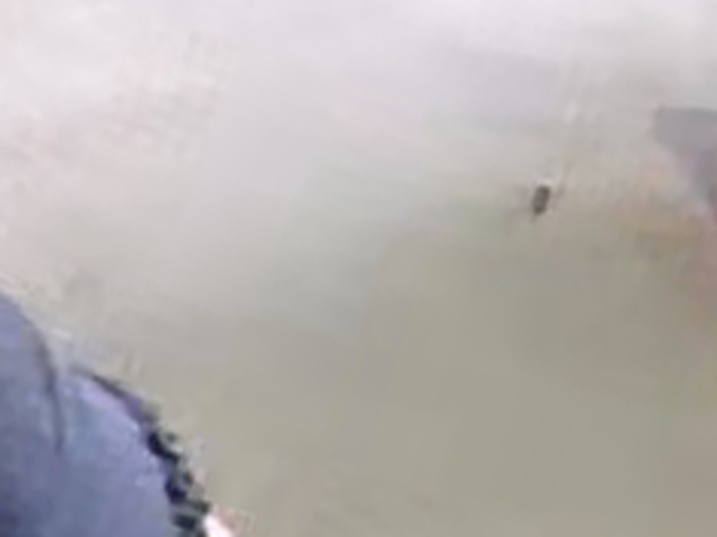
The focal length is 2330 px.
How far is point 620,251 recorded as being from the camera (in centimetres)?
117.6

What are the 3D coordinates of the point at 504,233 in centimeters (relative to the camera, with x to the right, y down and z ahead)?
(7.5, -1.8, 121.2)

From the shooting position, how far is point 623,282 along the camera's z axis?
3.852 ft

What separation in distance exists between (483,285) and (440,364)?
51mm

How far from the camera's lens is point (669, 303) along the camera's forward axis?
1.167 metres

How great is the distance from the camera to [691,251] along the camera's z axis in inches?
45.92

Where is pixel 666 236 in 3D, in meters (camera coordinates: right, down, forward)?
(0.153, -0.016, 1.173)

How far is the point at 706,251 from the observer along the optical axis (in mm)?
1161

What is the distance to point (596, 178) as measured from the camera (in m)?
1.237

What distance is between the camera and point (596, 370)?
3.805ft

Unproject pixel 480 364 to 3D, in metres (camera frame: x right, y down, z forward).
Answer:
(0.060, 0.048, 1.163)

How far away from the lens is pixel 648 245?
1.175 meters

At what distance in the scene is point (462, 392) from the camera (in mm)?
1147
